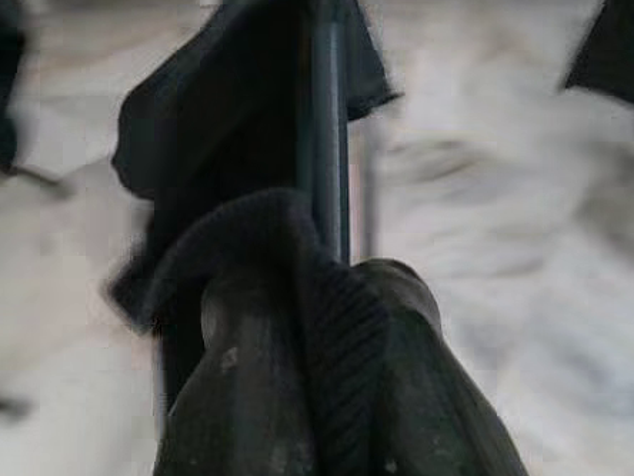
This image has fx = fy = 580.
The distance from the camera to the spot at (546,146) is 1.03 m.
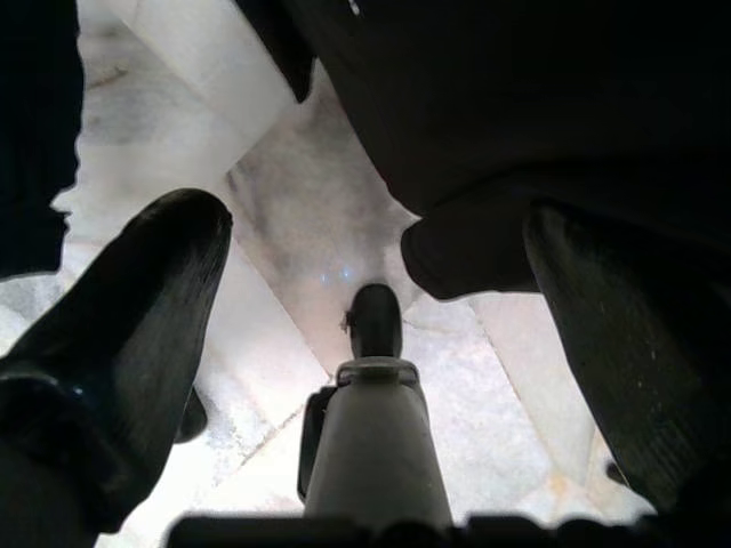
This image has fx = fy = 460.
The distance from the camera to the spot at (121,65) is 0.60 m.
